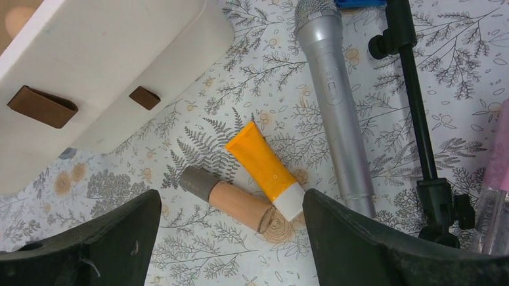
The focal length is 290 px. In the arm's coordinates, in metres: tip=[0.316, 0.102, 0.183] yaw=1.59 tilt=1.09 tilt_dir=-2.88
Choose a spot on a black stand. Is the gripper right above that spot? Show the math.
Black stand: at (446, 209)
Going straight down, the gripper lands at: (301, 200)
Gap right in the image ≈ 0.122 m
Gap up in the image ≈ -0.008 m
Image right, in the arm's axes = (cos(yaw), sin(yaw)) = (cos(1.59), sin(1.59)) = (-0.019, 1.000)
Image up, in the arm's axes = (-sin(yaw), cos(yaw)) = (-1.000, -0.019)
Move = gap right * image right + gap up * image up = 0.122 * (-0.019, 1.000) + (-0.008) * (-1.000, -0.019) = (0.006, 0.122) m
Goal = tip + move = (0.316, 0.102) + (0.006, 0.122) = (0.322, 0.224) m
Length of the move = sqrt(0.006^2 + 0.122^2) = 0.122 m
Lined up (within 0.02 m)? 0.122 >= 0.02, so no
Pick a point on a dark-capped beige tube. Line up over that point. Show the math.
Dark-capped beige tube: at (248, 209)
Going straight down, the gripper lands at: (301, 200)
Gap right in the image ≈ -0.051 m
Gap up in the image ≈ -0.009 m
Image right, in the arm's axes = (cos(yaw), sin(yaw)) = (cos(1.59), sin(1.59)) = (-0.019, 1.000)
Image up, in the arm's axes = (-sin(yaw), cos(yaw)) = (-1.000, -0.019)
Move = gap right * image right + gap up * image up = -0.051 * (-0.019, 1.000) + (-0.009) * (-1.000, -0.019) = (0.010, -0.051) m
Goal = tip + move = (0.316, 0.102) + (0.010, -0.051) = (0.326, 0.051) m
Length of the move = sqrt(0.010^2 + (-0.051)^2) = 0.052 m
Lined up to begin with (within 0.02 m)? 0.052 >= 0.02, so no
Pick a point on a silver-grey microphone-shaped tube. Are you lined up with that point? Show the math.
Silver-grey microphone-shaped tube: at (318, 32)
Going straight down, the gripper lands at: (301, 200)
Gap right in the image ≈ 0.033 m
Gap up in the image ≈ 0.164 m
Image right, in the arm's axes = (cos(yaw), sin(yaw)) = (cos(1.59), sin(1.59)) = (-0.019, 1.000)
Image up, in the arm's axes = (-sin(yaw), cos(yaw)) = (-1.000, -0.019)
Move = gap right * image right + gap up * image up = 0.033 * (-0.019, 1.000) + 0.164 * (-1.000, -0.019) = (-0.165, 0.030) m
Goal = tip + move = (0.316, 0.102) + (-0.165, 0.030) = (0.151, 0.132) m
Length of the move = sqrt((-0.165)^2 + 0.030^2) = 0.168 m
Lined up (within 0.02 m)? 0.168 >= 0.02, so no
